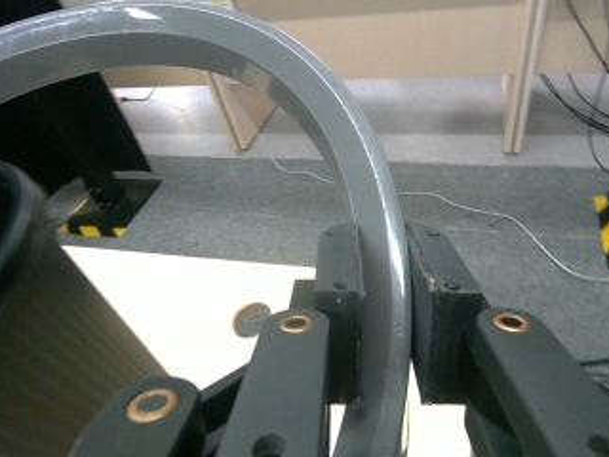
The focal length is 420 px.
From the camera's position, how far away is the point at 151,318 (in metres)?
0.535

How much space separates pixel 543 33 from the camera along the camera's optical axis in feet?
4.050

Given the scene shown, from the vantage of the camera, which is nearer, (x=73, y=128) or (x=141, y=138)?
(x=73, y=128)

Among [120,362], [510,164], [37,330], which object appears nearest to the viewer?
[37,330]

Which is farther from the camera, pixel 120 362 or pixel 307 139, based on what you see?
pixel 307 139

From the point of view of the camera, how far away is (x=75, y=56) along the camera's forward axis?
17.5cm

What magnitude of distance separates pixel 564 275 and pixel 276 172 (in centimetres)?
112.9

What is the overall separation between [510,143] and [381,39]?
2.071ft

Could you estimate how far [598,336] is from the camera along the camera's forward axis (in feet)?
3.270

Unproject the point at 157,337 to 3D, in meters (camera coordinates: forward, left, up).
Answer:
(0.512, 0.176, -0.132)

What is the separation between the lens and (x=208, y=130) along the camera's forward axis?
213.8cm

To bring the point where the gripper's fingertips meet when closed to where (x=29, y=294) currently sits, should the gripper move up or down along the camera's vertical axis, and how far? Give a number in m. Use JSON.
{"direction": "down", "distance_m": 0.030}

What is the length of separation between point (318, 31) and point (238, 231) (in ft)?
2.532

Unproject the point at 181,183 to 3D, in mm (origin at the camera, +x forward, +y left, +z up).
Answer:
(1846, 527, 194)

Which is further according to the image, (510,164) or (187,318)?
(510,164)

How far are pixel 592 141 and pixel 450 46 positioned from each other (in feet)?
2.288

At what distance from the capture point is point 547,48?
1.262 metres

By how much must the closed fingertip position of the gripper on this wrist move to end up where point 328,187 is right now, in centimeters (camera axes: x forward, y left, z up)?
(151.3, -7.8, 16.7)

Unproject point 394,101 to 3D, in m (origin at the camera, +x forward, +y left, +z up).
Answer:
(1.991, -0.444, 0.619)

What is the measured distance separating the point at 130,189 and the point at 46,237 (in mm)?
1695

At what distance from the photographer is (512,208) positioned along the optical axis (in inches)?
53.10

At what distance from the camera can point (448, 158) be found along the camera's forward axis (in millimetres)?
1606

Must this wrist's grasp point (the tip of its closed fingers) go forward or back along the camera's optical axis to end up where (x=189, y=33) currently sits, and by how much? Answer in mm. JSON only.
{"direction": "forward", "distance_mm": 45}

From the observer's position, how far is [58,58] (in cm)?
17.5

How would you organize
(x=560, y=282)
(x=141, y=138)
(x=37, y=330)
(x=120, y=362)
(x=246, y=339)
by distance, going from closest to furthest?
(x=37, y=330) < (x=120, y=362) < (x=246, y=339) < (x=560, y=282) < (x=141, y=138)

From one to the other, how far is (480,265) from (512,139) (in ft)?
1.952

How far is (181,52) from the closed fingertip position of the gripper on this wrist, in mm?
114
